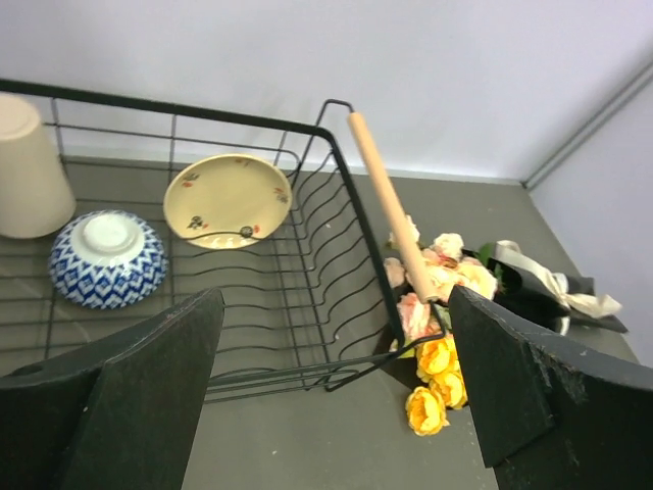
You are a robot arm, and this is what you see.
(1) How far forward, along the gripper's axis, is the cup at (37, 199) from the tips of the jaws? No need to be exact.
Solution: 22 cm
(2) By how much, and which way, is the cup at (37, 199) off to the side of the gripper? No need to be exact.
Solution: left 31 cm
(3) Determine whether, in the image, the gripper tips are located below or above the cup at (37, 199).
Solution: below
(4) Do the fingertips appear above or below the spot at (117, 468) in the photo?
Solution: above
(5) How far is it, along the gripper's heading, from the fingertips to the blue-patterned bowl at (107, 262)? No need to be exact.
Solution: 16 cm
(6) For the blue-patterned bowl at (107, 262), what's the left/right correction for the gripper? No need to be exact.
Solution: left 23 cm
